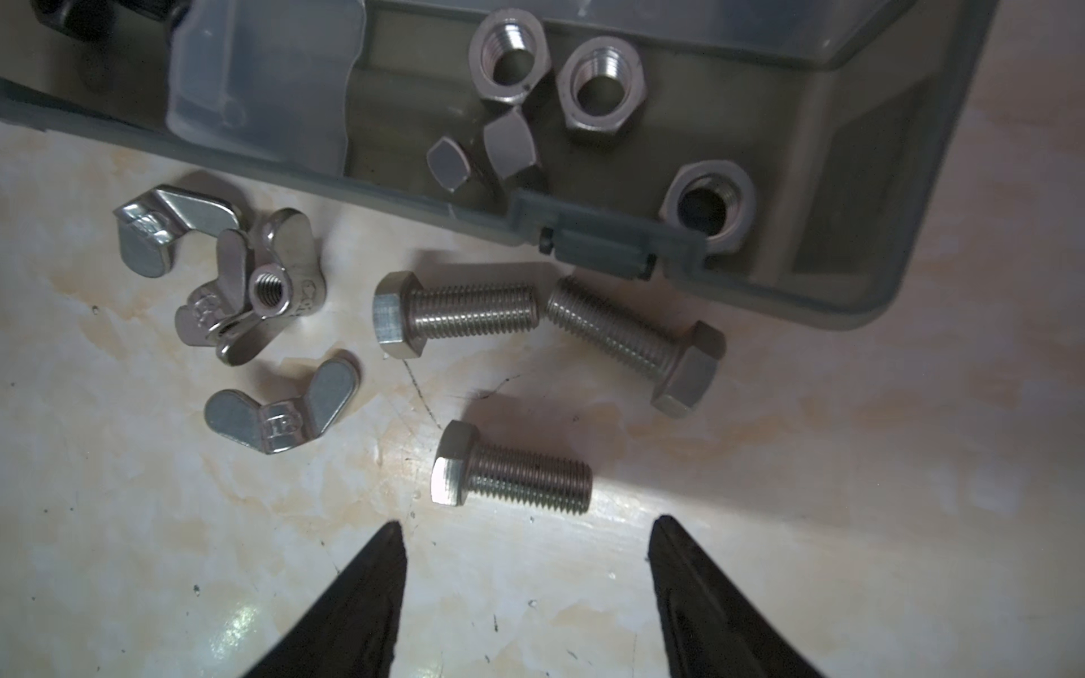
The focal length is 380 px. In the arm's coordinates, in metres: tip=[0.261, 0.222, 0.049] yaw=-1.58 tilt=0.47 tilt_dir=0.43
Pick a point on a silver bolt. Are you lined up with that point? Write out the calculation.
Silver bolt: at (525, 476)
Where the gripper would land: (552, 497)
Offset right in the image ≈ -0.009 m
Offset up in the image ≈ 0.006 m
Image right, in the arm's axes = (cos(yaw), sin(yaw)) = (cos(-1.58), sin(-1.58)) = (-0.009, -1.000)
Image up, in the arm's axes = (-sin(yaw), cos(yaw)) = (1.000, -0.009)
Move = offset right × image right + offset up × image up = -0.009 × (-0.009, -1.000) + 0.006 × (1.000, -0.009) = (0.006, 0.009) m
Goal = tip + move = (0.261, 0.222) + (0.006, 0.009) = (0.267, 0.231) m
Length of the move = √(0.006² + 0.009²) = 0.011 m
Lined up (within 0.02 m)? 0.011 < 0.02, so yes
